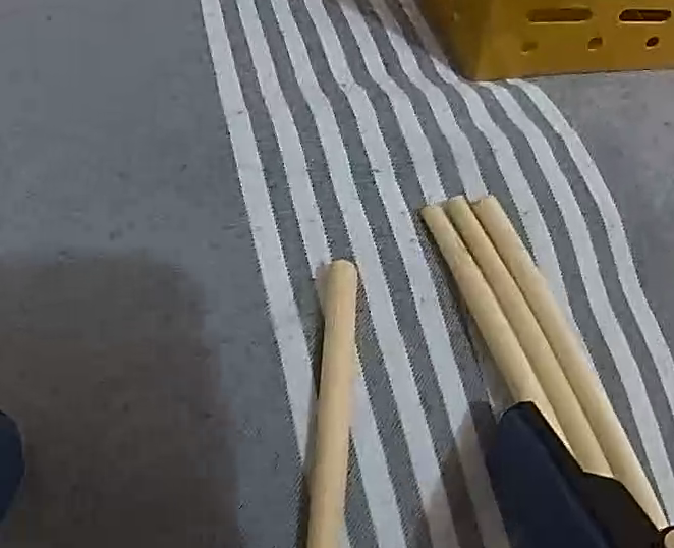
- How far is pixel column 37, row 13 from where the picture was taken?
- 16.8 cm
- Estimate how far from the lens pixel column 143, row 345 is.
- 12.3 cm
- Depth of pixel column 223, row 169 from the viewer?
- 14.4 cm
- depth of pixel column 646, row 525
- 8.1 cm
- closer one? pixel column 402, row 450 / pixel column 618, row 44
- pixel column 402, row 450
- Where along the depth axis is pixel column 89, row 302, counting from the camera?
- 12.6 cm
